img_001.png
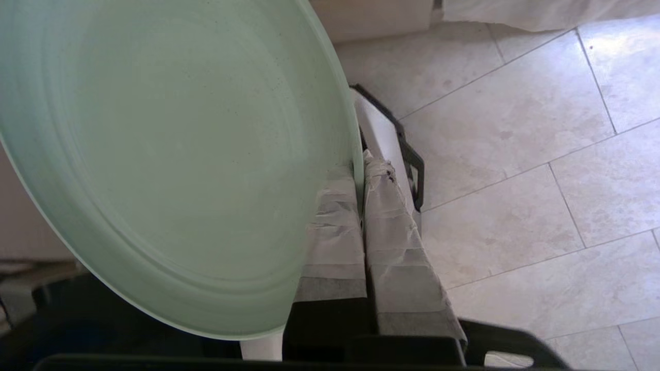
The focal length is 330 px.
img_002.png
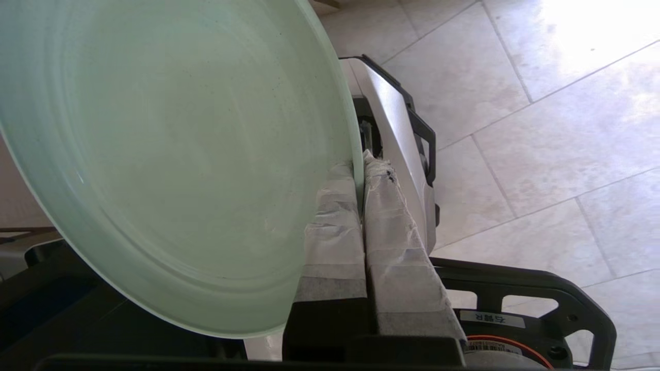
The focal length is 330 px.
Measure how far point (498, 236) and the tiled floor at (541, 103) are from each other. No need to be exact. Straight-line distance, point (498, 236) to the tiled floor at (541, 103): 0.46 m.
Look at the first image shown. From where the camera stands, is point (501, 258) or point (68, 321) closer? The nearer to the camera, of point (501, 258) and point (68, 321), is point (68, 321).
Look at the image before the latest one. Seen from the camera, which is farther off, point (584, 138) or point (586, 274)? Of the pair point (584, 138) and point (586, 274), the one farther out is point (586, 274).
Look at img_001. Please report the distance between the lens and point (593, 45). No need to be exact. Measured from the camera, point (593, 45) is 0.87 m away.
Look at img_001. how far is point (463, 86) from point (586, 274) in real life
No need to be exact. Point (463, 86) lies at a distance from point (586, 274) of about 0.77 m.
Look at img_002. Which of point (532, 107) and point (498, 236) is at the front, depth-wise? Of point (498, 236) and point (532, 107), the one nearer the lens is point (532, 107).
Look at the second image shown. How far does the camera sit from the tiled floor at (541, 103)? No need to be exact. The distance between the camera and the tiled floor at (541, 103) comes out to 0.95 m.
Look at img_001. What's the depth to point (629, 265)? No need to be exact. The camera is separated from point (629, 265) by 1.07 m.
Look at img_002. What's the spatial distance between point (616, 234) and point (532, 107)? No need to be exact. The real-world distance between point (616, 234) and point (532, 107) is approximately 0.50 m.
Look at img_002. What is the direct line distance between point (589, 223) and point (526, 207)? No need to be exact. The Euclidean distance from point (589, 223) to point (526, 207) measures 0.19 m.
